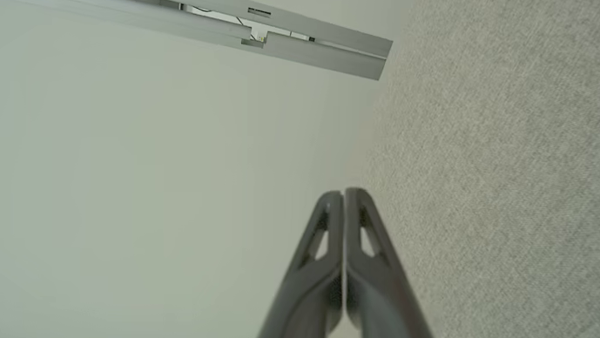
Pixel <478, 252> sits 0.21 meters from the camera.
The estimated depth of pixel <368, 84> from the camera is 0.76 meters.
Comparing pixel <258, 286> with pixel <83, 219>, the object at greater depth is pixel <258, 286>.
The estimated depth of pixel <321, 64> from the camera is 0.74 meters.
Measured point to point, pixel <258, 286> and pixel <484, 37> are 0.94 meters apart.
